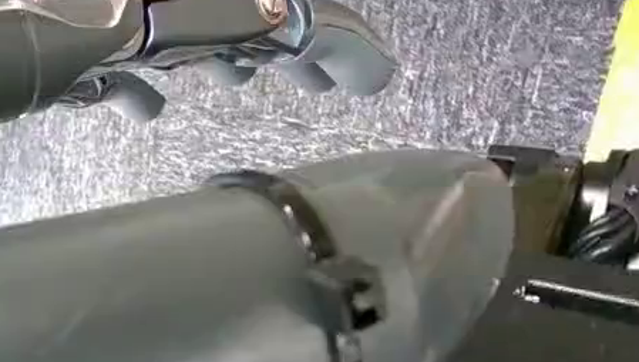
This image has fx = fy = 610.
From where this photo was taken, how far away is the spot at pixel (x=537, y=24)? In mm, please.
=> I'd estimate 569 mm.
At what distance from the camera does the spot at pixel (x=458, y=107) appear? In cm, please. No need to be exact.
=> Around 60 cm.
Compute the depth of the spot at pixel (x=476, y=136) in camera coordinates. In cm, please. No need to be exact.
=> I'd estimate 59 cm.
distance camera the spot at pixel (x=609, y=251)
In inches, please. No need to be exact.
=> 7 in from the camera.
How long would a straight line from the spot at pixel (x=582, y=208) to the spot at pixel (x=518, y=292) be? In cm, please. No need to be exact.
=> Roughly 6 cm in a straight line.
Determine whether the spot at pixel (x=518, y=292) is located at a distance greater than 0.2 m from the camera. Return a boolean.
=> false
